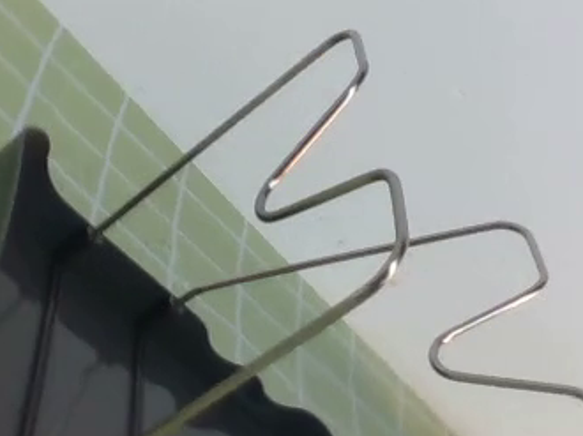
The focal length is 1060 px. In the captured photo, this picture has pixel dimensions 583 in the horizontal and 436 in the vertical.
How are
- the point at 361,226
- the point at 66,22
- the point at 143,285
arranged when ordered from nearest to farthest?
1. the point at 143,285
2. the point at 66,22
3. the point at 361,226

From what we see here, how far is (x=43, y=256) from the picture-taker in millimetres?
398

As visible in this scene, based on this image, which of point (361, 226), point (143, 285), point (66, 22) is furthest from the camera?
point (361, 226)

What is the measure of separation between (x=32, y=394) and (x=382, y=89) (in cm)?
27.6

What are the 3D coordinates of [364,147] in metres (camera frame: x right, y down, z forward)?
(0.039, -0.038, 0.573)

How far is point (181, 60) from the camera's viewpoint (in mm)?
551

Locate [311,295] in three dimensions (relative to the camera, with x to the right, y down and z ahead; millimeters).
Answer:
(12, 45, 611)

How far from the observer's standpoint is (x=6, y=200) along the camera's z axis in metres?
0.34

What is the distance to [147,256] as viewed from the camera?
473 millimetres

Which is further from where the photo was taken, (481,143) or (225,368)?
(481,143)

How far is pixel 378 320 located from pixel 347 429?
0.338 ft

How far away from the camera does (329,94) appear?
22.01 inches

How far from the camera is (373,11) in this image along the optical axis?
0.54m

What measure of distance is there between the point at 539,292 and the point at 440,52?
0.528ft

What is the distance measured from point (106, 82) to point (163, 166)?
5.2cm

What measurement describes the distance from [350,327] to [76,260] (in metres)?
0.26

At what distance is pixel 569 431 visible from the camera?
0.68 m

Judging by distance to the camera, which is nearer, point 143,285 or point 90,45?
point 143,285

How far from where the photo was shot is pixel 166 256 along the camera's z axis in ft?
1.61

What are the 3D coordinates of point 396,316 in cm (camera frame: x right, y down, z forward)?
(6.2, 5.9, 63.1)

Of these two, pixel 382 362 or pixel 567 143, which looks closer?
pixel 567 143

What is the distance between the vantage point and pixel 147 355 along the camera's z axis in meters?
0.42

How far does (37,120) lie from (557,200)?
0.29 meters
